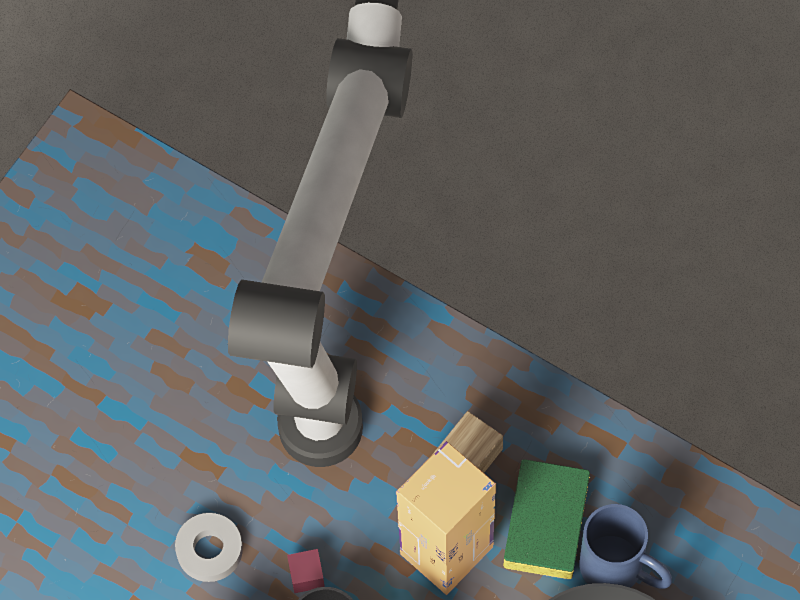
1. How far does the camera sit from pixel [610, 68] in cm? Round it. Answer in JSON.
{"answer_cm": 419}
2. how far between the sponge seen at [546, 519] and the mug seen at [618, 549]
[cm] Round it. Answer in JSON.
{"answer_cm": 8}
3. Let me know the depth of pixel [533, 524]. [cm] Round it. Answer in JSON.
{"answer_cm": 289}
4. From where this photo was taken, how far away is the mug seen at [618, 549] in cm? Round it. Answer in JSON.
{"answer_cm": 291}
5. How far does the camera sit from the sponge seen at [546, 519] in cm? Round it. Answer in JSON.
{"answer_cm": 290}
6. Depth reading at the box seen at [446, 517] in cm? Round it. Answer in JSON.
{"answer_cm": 272}
